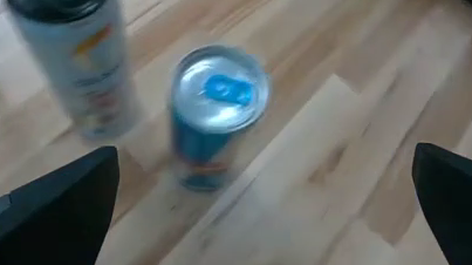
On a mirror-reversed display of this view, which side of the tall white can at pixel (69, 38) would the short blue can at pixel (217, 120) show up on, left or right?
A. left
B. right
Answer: A.
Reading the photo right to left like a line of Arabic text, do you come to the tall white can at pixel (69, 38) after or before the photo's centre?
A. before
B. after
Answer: B.
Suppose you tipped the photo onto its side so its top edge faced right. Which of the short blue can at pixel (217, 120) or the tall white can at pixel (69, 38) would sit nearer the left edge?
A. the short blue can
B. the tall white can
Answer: A.
